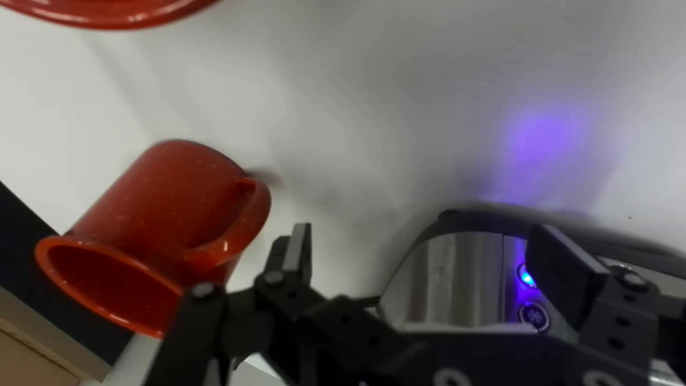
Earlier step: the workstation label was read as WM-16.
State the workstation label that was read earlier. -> WM-16
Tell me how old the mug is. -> Can't tell from the photo.
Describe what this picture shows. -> A red mug lies on its side on a white surface near a shiny metallic appliance with a glowing blue light, with part of a red dish at the top and dark gripper parts in the foreground.
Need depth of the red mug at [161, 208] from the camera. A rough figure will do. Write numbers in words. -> eighteen centimetres
